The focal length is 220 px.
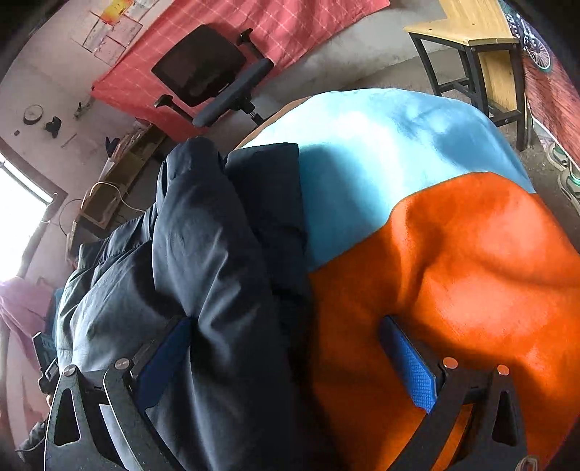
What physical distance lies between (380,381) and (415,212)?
87mm

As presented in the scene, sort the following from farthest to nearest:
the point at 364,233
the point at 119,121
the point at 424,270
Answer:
1. the point at 119,121
2. the point at 364,233
3. the point at 424,270

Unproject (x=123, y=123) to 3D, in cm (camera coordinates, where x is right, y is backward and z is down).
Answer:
(-122.1, -110.7, -95.4)

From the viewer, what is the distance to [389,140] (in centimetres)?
12.3

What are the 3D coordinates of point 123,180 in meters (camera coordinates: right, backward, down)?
(-0.848, -0.880, -0.369)

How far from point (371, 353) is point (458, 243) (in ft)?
0.239

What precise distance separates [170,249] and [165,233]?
0.039ft

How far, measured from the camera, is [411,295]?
0.096 m

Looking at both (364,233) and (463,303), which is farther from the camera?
(364,233)

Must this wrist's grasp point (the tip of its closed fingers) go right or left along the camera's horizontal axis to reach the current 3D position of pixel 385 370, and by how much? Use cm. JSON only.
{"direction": "right", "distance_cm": 4.6}

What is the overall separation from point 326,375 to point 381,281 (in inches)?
2.20

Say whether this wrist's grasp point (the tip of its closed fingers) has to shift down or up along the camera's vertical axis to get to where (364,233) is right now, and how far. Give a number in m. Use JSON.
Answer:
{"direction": "up", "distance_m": 0.047}

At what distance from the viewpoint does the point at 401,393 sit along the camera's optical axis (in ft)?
0.248

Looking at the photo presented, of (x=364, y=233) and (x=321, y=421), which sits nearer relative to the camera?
(x=321, y=421)

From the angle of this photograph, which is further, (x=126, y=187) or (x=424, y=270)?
(x=126, y=187)

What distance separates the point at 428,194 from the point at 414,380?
0.095 m

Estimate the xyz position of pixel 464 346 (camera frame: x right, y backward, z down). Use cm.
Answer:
(7.9, -6.9, 4.3)

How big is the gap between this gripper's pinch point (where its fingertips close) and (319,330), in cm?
2.5

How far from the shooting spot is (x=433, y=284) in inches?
3.58

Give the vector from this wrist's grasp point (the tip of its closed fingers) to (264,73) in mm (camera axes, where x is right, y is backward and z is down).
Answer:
(-100, -616, -821)

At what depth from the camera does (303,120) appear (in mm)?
185

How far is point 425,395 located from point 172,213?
15.6 centimetres

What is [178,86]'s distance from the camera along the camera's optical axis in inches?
36.22

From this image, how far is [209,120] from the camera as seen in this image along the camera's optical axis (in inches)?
33.39

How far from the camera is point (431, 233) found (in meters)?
0.098

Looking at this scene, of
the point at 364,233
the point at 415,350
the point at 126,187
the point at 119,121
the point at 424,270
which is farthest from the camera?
the point at 119,121

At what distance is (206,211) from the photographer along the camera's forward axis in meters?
0.116
